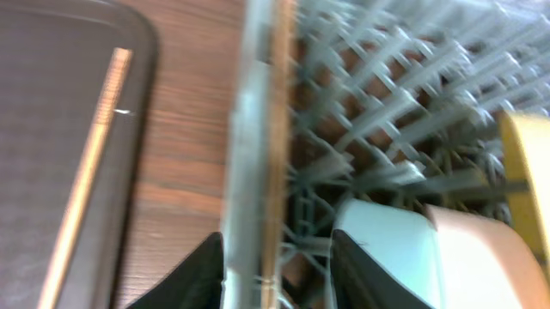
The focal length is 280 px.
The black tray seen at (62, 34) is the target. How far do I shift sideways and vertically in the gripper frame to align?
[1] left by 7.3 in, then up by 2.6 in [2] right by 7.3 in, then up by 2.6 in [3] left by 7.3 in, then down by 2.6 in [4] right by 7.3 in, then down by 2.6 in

1

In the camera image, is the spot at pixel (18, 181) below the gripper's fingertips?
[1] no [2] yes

1

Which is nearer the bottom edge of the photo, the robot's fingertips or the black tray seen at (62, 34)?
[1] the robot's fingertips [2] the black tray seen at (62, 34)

1

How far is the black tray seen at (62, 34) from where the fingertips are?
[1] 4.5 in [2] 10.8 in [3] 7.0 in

2

